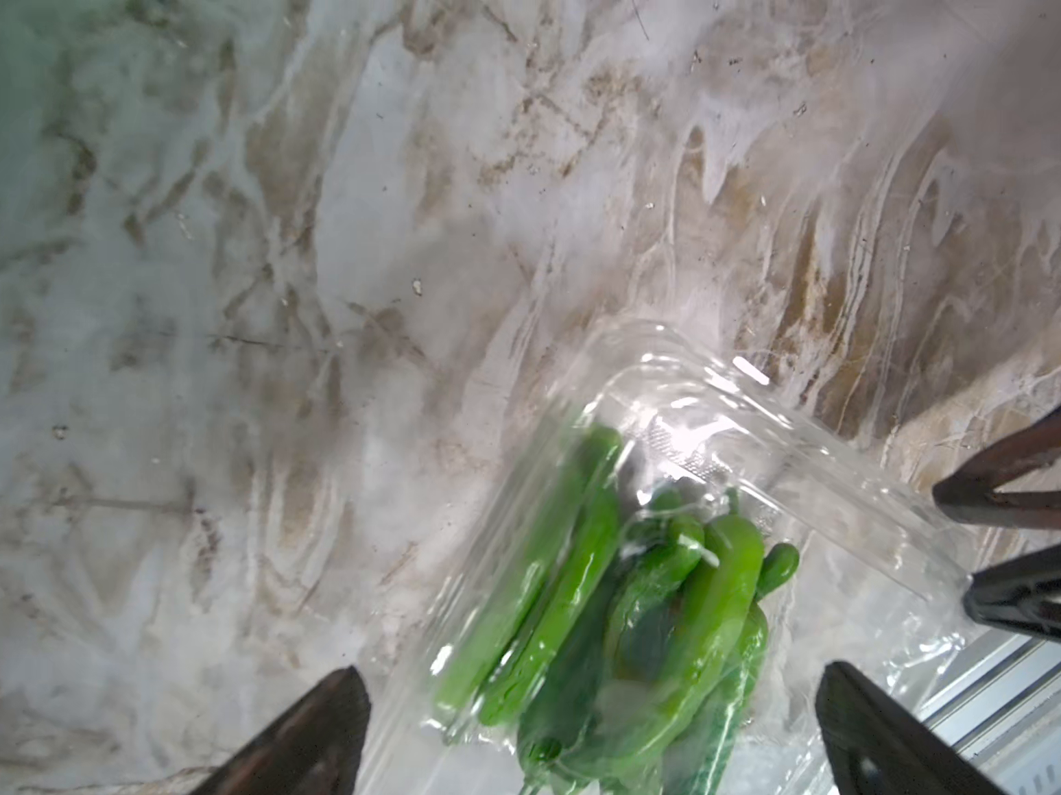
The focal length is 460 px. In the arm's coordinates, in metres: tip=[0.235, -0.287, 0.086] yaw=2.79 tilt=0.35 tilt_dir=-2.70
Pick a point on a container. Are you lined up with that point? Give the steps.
Container: at (865, 606)
Where the gripper would land: (546, 538)
Error right in the image ≈ 0.145 m
Error up in the image ≈ -0.051 m
Image right, in the arm's axes = (cos(yaw), sin(yaw)) = (cos(2.79), sin(2.79)) = (-0.939, 0.344)
Image up, in the arm's axes = (-sin(yaw), cos(yaw)) = (-0.344, -0.939)
Move = error right · image right + error up · image up = 0.145 · (-0.939, 0.344) + (-0.051) · (-0.344, -0.939) = (-0.119, 0.098) m
Target = tip + move = (0.235, -0.287) + (-0.119, 0.098) = (0.116, -0.189) m
Distance to move = √((-0.119)² + 0.098²) = 0.154 m
Lined up (within 0.02 m)? 0.154 ≥ 0.02, so no
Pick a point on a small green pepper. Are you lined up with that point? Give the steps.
Small green pepper: at (590, 464)
Where the gripper would land: (546, 538)
Error right in the image ≈ 0.016 m
Error up in the image ≈ 0.023 m
Image right, in the arm's axes = (cos(yaw), sin(yaw)) = (cos(2.79), sin(2.79)) = (-0.939, 0.344)
Image up, in the arm's axes = (-sin(yaw), cos(yaw)) = (-0.344, -0.939)
Move = error right · image right + error up · image up = 0.016 · (-0.939, 0.344) + 0.023 · (-0.344, -0.939) = (-0.023, -0.016) m
Target = tip + move = (0.235, -0.287) + (-0.023, -0.016) = (0.212, -0.303) m
Distance to move = √((-0.023)² + (-0.016)²) = 0.028 m
Lined up (within 0.02 m)? 0.028 ≥ 0.02, so no
